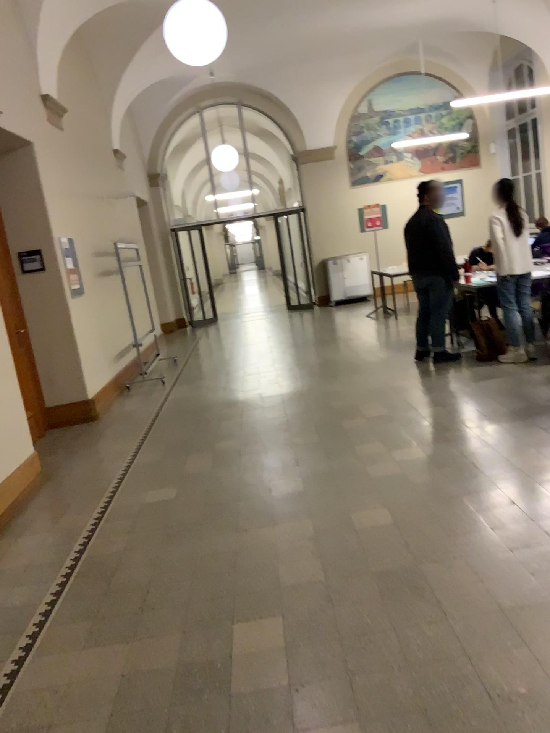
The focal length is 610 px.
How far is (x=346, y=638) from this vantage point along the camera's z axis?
2.21 m

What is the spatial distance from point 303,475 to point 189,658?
171 centimetres

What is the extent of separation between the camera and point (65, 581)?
2928 mm

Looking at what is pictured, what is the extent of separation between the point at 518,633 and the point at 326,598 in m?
0.73

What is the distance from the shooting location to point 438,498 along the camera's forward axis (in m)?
3.22

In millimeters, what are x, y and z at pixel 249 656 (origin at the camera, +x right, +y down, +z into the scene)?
(-88, 1069, 2195)

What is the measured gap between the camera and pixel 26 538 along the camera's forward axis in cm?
347

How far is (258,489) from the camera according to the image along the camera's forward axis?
3.70 m

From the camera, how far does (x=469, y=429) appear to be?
165 inches

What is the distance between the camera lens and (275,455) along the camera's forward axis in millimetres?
4258

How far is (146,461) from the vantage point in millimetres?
4520

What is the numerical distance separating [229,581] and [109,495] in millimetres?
1509

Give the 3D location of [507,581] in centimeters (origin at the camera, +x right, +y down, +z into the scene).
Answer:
(92, 88, 240)

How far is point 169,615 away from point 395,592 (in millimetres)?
932

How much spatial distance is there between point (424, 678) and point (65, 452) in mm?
3689

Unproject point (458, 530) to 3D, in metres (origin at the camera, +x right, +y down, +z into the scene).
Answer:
(0.86, 0.80, 2.86)

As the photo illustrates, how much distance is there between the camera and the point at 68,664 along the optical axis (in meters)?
2.31
